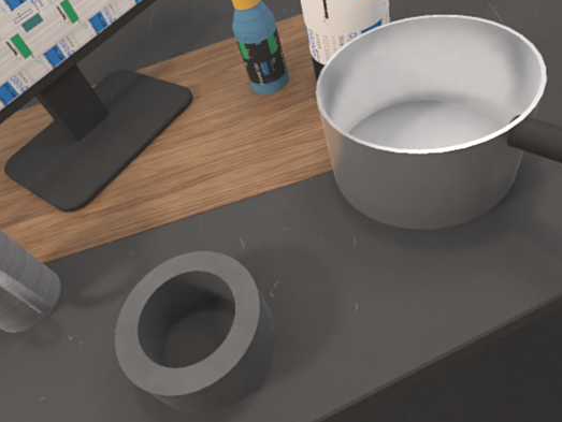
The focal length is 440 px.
[request] Distance from the pot located at (437, 107) to the spot at pixel (528, 57) (centimetres)? Roughly is fine.
[reply] ~11 centimeters
[request] What's the distance between the monitor located at (35, 48) and the spot at pixel (23, 253) (centimetres)? Roughly is fine.
[reply] ~23 centimeters
[request] the depth at the monitor located at (35, 48) (centimetres)? Roughly is fine.
[reply] ~46 centimeters
